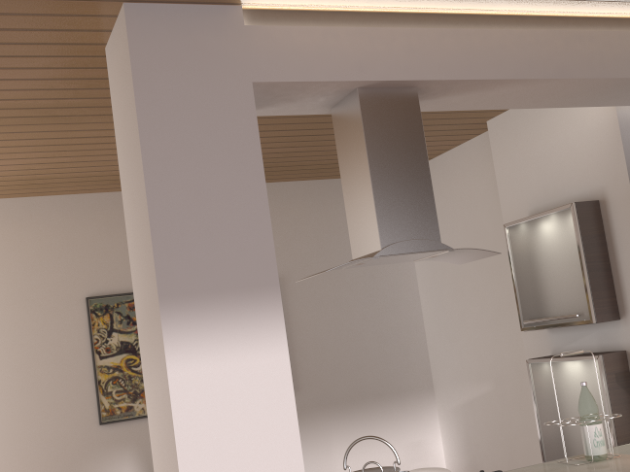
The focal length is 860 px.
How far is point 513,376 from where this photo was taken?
5.33m

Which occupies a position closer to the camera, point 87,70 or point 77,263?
point 87,70

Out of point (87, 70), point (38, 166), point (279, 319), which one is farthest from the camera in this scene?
point (38, 166)

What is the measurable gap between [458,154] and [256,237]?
3.16 m

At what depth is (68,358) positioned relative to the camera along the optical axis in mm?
5346

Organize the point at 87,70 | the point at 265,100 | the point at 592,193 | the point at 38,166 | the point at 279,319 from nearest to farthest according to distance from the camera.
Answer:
the point at 279,319
the point at 265,100
the point at 87,70
the point at 592,193
the point at 38,166

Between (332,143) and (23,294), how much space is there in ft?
6.95

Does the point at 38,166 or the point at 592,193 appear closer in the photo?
the point at 592,193

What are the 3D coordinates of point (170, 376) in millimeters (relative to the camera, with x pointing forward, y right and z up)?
(2632, -441, -430)

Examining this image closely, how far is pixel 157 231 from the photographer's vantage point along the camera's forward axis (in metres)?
2.69

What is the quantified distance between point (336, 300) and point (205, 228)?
3.40m

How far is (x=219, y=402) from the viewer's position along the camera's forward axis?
267cm

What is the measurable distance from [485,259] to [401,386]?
1222 mm

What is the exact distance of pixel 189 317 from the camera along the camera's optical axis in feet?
8.81

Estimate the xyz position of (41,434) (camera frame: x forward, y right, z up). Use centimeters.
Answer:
(521, -166, -120)

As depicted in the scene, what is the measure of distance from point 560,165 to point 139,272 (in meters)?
2.54

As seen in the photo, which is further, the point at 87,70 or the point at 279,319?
the point at 87,70

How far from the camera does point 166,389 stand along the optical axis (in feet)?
8.72

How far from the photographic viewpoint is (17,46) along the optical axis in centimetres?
301

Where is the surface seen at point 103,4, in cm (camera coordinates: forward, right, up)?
(277, -68, 74)

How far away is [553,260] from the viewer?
440 centimetres

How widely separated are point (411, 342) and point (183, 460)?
12.5ft

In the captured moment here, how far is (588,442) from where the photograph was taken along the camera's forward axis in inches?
138
